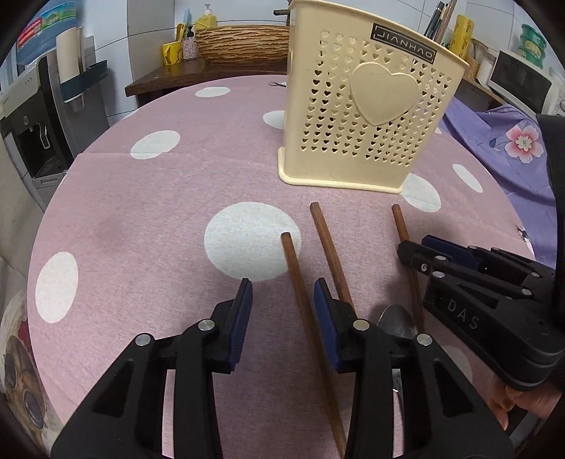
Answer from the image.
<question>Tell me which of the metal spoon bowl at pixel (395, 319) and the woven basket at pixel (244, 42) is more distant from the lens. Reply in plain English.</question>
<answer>The woven basket is further.</answer>
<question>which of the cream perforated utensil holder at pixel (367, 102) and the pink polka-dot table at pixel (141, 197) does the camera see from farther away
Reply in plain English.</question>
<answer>It's the pink polka-dot table.</answer>
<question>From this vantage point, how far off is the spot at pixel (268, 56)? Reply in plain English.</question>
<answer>The spot at pixel (268, 56) sits about 49.8 centimetres away.</answer>
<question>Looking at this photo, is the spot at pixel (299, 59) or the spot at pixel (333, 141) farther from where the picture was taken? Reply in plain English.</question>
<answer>The spot at pixel (333, 141), I'd say.</answer>
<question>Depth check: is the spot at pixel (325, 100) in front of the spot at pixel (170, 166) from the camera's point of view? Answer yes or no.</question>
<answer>Yes.</answer>
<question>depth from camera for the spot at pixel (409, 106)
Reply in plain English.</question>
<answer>12.6 centimetres, roughly.</answer>
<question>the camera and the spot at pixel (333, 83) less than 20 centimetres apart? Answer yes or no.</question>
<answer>Yes.</answer>
